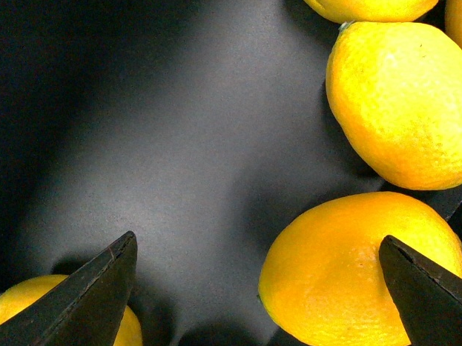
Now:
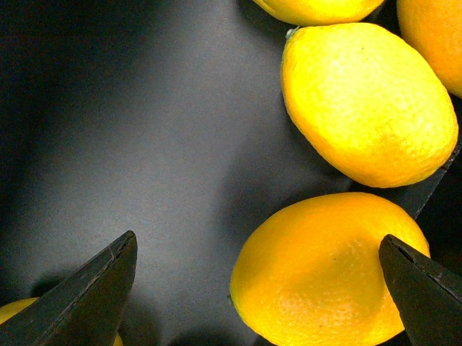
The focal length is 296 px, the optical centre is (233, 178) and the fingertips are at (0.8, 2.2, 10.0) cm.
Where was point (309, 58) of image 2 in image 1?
[364, 49]
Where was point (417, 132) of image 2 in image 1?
out of view
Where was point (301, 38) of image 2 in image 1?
[357, 31]
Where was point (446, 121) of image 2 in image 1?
out of view
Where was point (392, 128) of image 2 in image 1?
[438, 127]
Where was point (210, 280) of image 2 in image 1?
[232, 272]
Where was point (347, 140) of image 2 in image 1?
[390, 135]
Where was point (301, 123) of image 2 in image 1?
[344, 114]
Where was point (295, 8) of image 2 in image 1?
[348, 6]
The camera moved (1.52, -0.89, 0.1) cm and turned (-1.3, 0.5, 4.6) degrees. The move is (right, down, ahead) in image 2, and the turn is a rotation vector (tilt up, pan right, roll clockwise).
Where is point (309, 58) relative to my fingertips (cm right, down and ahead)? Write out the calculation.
Match in image 1: (364, 49)
Lens distortion: small
Corrected for the turn = (364, 49) rotated by (1.3, -0.5, -4.6) degrees = (351, 31)
Disparity in x = 351 - 309 = 42 px
Pixels from centre = 351 - 233 = 118 px
Depth = (focal length × move right - pixels from centre × move ahead) / disparity = (296 × 1.52 - 118 × 0.1) / 42 = (449.92 - 11.8) / 42 = 438.12 / 42 = 10.4 cm
Right of the camera = (x - centre x) × depth / focal length = (309 - 233) × 10.4 / 296 = 2.7 cm
Down from the camera = (y - centre y) × depth / focal length = (58 - 178) × 10.4 / 296 = -4.2 cm
From the fingertips = (right, down, depth) - fingertips = (2.7, -4.2, 10.4) - (0.8, 2.2, 10.0) = (1.9, -6.4, 0.4) cm
If I closed now, would that point be between the fingertips? no
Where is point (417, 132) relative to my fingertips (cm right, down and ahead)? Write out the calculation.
Match in image 1: out of view, so can't triangulate
Depth by eye ≈ 10.6 cm
Right of the camera = (x - centre x) × depth / focal length = (417 - 233) × 10.6 / 296 = 6.6 cm
Down from the camera = (y - centre y) × depth / focal length = (132 - 178) × 10.6 / 296 = -1.6 cm
From the fingertips = (right, down, depth) - fingertips = (6.6, -1.6, 10.6) - (0.8, 2.2, 10.0) = (5.8, -3.8, 0.6) cm
If I closed now, would that point be between the fingertips? no
